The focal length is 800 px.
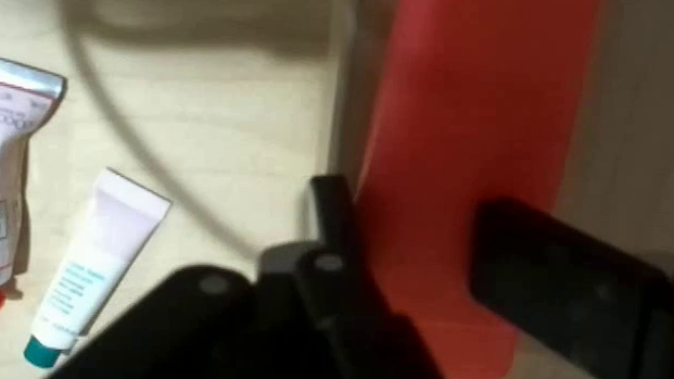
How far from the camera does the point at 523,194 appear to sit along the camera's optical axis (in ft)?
0.527

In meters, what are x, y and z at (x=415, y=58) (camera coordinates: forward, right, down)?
(0.151, 0.015, -0.025)

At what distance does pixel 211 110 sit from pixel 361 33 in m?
0.093

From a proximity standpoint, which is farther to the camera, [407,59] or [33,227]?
[33,227]

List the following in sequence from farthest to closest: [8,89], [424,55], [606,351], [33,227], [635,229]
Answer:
1. [33,227]
2. [8,89]
3. [635,229]
4. [424,55]
5. [606,351]

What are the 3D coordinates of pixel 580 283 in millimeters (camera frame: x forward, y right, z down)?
(129, 38, 15)

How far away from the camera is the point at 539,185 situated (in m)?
0.161

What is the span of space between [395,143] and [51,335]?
0.155 m

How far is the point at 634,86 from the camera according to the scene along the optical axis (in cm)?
17.8

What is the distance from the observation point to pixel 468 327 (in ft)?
0.548

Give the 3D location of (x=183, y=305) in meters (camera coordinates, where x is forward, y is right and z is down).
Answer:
(0.113, -0.022, 0.017)

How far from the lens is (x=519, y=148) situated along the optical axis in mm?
158

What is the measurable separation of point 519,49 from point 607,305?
0.054 metres

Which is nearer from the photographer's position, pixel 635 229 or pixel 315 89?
pixel 635 229

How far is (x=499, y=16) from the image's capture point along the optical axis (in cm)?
15.0

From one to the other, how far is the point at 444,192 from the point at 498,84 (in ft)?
0.076

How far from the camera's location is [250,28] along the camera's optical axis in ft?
0.779

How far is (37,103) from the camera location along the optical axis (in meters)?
0.232

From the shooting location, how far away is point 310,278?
0.124 metres

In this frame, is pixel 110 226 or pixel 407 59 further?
pixel 110 226

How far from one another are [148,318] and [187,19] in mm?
143

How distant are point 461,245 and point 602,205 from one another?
0.150 feet

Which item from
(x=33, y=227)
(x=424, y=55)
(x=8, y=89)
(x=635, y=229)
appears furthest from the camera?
(x=33, y=227)
